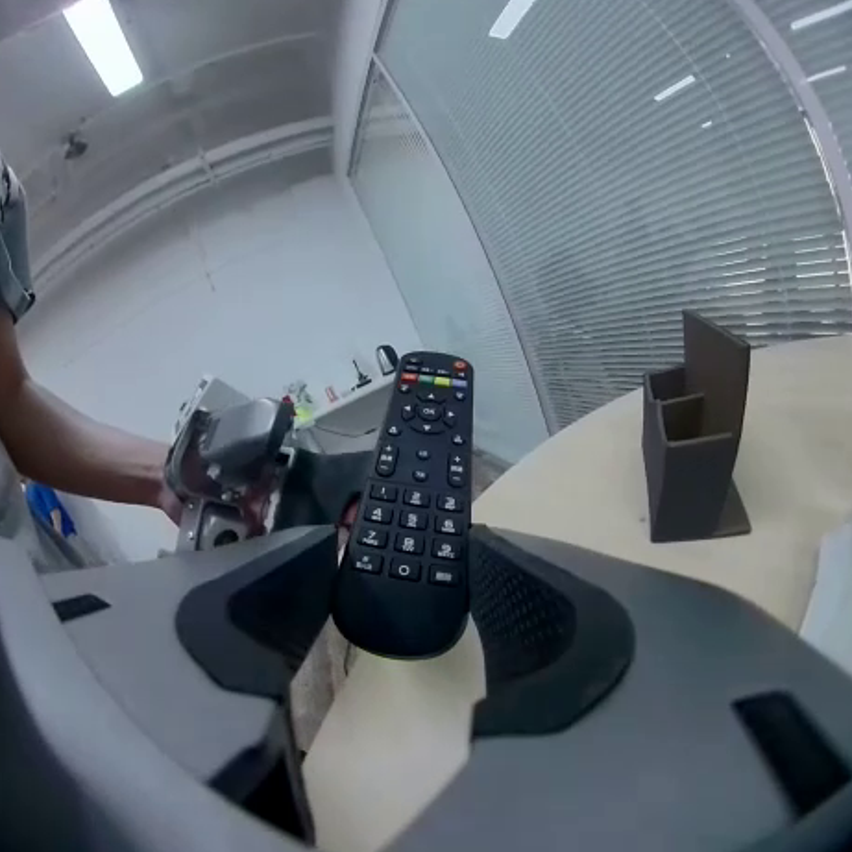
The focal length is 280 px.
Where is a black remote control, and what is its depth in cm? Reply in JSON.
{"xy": [398, 603], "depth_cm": 8.0}
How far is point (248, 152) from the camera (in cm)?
151.1
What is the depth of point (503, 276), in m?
1.05
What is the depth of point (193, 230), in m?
1.78
